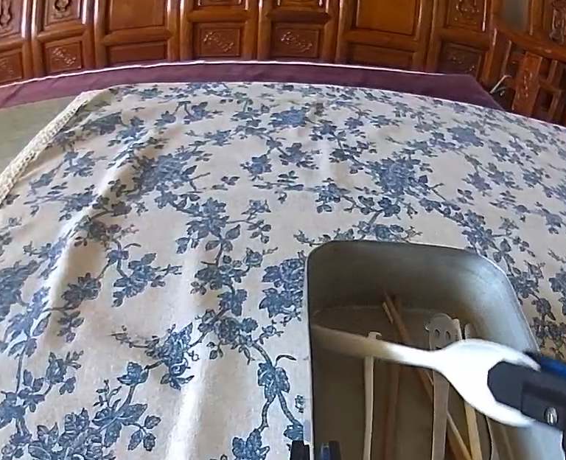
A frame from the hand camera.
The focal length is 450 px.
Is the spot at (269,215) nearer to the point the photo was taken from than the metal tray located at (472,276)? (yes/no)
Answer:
no
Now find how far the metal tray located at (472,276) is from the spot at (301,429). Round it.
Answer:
approx. 14 centimetres
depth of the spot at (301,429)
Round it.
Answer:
approx. 22 centimetres
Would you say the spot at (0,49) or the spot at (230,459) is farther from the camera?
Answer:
the spot at (0,49)
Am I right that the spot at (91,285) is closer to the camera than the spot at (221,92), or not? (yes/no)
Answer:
yes
